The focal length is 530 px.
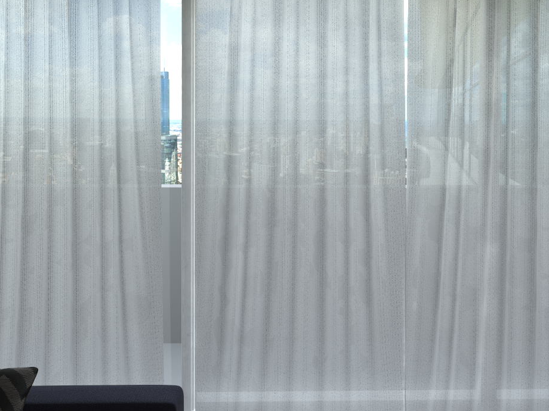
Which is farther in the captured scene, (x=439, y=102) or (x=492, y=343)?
(x=492, y=343)

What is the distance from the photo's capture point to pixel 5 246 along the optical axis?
284 cm

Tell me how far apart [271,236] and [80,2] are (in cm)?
158

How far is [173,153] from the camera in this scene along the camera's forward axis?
290cm

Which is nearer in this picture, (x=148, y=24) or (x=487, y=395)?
(x=148, y=24)

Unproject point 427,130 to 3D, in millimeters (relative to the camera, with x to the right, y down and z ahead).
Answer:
(822, -405, 2793)

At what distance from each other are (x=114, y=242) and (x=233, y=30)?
129cm

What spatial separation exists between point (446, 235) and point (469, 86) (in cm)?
81

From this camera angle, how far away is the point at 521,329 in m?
2.88

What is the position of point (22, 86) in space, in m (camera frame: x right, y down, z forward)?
(-1.35, -0.64, 2.79)

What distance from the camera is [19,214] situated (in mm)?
2856

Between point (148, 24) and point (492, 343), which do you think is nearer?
point (148, 24)

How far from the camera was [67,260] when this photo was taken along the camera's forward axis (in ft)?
9.50

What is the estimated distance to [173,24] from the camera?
9.26 feet

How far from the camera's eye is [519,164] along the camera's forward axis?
280cm

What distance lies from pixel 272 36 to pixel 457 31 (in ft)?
3.25

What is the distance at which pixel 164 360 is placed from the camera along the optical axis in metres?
3.04

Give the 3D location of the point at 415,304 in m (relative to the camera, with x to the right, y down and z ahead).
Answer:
(0.75, 0.53, 2.88)

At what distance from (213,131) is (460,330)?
1.71 m

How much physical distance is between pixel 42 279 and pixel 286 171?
1.43 metres

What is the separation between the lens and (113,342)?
2927 millimetres
